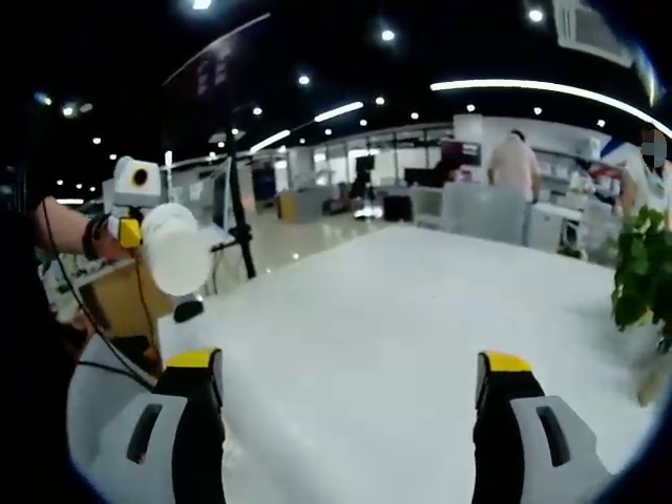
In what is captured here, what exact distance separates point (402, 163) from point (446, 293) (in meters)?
5.34

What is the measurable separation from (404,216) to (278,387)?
166.18 inches

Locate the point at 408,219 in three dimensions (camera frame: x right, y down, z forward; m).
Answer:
(1.206, -0.682, 4.143)

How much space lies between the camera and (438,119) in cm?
432.7

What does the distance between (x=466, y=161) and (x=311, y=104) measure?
10.992 ft

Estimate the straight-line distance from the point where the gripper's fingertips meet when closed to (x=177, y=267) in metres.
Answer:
0.14

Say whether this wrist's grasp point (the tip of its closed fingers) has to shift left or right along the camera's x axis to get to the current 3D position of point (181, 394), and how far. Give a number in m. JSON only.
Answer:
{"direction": "left", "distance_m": 0.076}

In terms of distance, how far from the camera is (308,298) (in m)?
0.56

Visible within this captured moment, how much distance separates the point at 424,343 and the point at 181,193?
5871 millimetres

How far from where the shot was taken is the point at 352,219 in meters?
4.99

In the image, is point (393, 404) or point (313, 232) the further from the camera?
point (313, 232)

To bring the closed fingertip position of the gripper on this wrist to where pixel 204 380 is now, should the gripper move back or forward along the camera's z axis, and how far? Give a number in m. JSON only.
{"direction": "back", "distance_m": 0.063}

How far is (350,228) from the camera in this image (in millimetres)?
4337

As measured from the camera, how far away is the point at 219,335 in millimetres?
416

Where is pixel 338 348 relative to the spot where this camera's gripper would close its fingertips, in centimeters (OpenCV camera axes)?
(-2.5, 11.4, 25.4)

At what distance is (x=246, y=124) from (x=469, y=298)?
5.63 m

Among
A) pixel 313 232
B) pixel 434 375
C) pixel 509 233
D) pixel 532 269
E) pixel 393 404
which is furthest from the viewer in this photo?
pixel 313 232

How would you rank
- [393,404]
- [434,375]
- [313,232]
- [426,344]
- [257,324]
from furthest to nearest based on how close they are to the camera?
[313,232] > [257,324] > [426,344] > [434,375] > [393,404]

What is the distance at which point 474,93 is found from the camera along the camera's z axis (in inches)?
117.63

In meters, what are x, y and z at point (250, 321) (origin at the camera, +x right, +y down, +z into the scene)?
(-0.222, 0.154, 0.468)

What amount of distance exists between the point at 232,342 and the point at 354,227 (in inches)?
160.40

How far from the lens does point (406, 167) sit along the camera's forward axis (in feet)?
15.47

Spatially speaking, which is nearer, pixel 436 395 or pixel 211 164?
pixel 436 395

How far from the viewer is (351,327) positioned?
1.434 feet

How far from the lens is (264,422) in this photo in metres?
0.23

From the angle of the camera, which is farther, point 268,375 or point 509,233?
point 509,233

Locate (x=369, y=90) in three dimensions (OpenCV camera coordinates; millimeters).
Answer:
(439, -3179, 3436)
